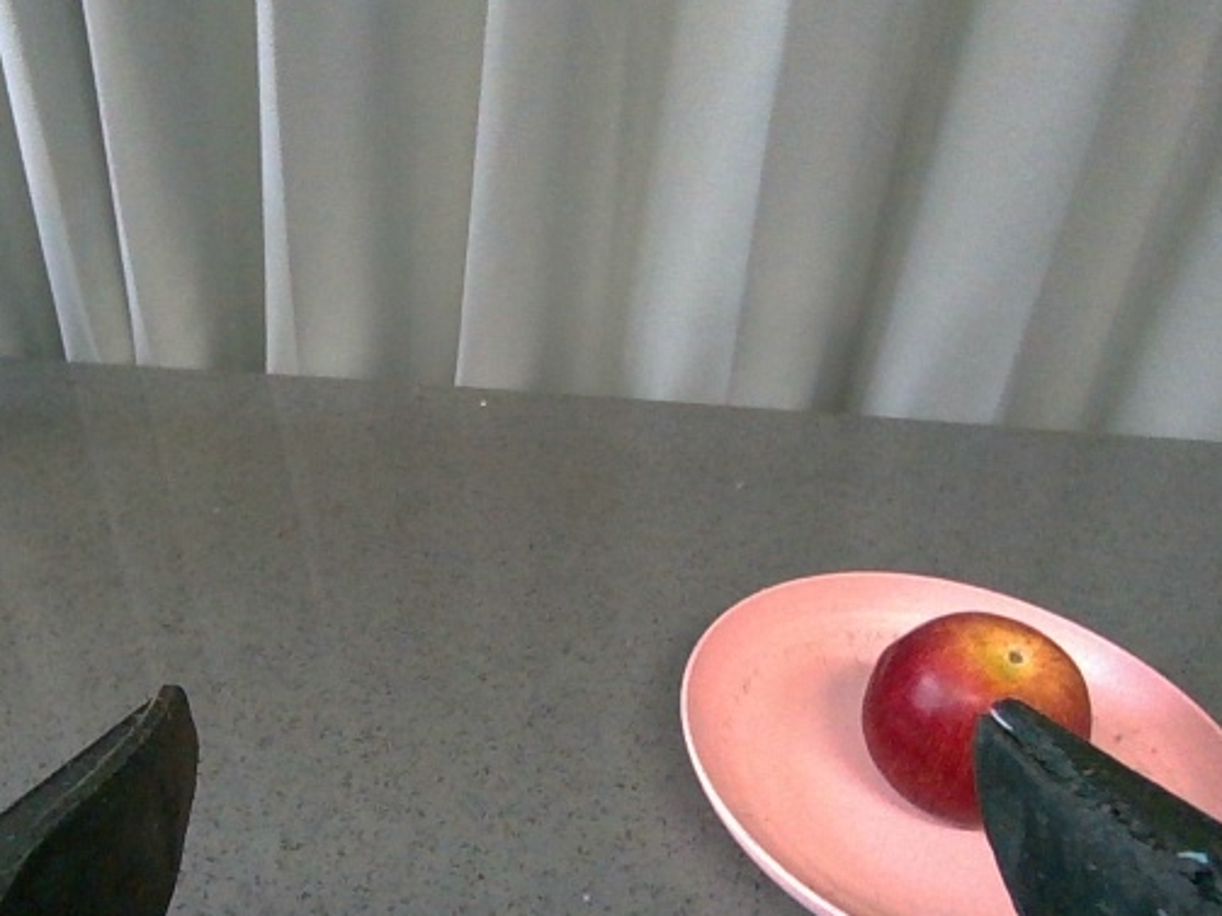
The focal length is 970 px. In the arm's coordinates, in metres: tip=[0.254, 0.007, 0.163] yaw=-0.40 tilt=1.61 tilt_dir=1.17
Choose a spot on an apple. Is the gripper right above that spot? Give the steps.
Apple: pixel (951, 700)
Spot straight below the gripper: below the image
Error right in the image ~ 0.166 m
Error up in the image ~ 0.204 m
Image right, in the arm's axes = (cos(yaw), sin(yaw)) = (cos(-0.40), sin(-0.40)) = (0.921, -0.389)
Image up, in the arm's axes = (-sin(yaw), cos(yaw)) = (0.389, 0.921)
Move = error right * image right + error up * image up = 0.166 * (0.921, -0.389) + 0.204 * (0.389, 0.921) = (0.232, 0.123) m
Goal = tip + move = (0.254, 0.007) + (0.232, 0.123) = (0.486, 0.130) m
Length of the move = sqrt(0.232**2 + 0.123**2) = 0.263 m
Lined up (within 0.02 m)? 0.263 >= 0.02, so no
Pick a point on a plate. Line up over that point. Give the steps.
Plate: pixel (781, 742)
Spot straight below the gripper: below the image
Error right in the image ~ 0.124 m
Error up in the image ~ 0.247 m
Image right, in the arm's axes = (cos(yaw), sin(yaw)) = (cos(-0.40), sin(-0.40)) = (0.921, -0.389)
Image up, in the arm's axes = (-sin(yaw), cos(yaw)) = (0.389, 0.921)
Move = error right * image right + error up * image up = 0.124 * (0.921, -0.389) + 0.247 * (0.389, 0.921) = (0.210, 0.179) m
Goal = tip + move = (0.254, 0.007) + (0.210, 0.179) = (0.464, 0.186) m
Length of the move = sqrt(0.210**2 + 0.179**2) = 0.276 m
Lined up before moving (within 0.02 m)? 0.276 >= 0.02, so no
